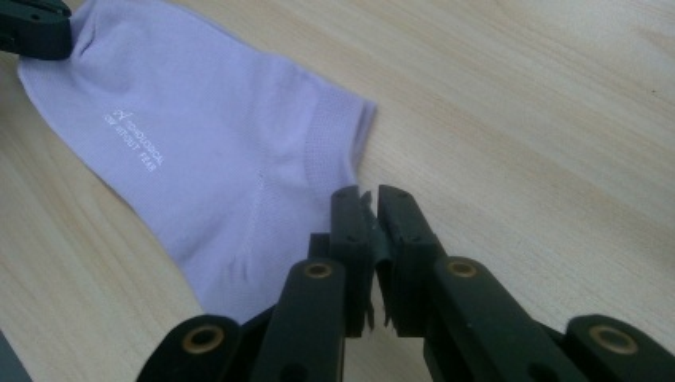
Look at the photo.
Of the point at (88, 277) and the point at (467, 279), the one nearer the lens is the point at (467, 279).
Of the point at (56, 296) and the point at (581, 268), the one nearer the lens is the point at (581, 268).
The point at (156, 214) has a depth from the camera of 0.140 metres.
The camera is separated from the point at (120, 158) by 0.150 metres.
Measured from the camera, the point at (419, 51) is 0.151 metres away.
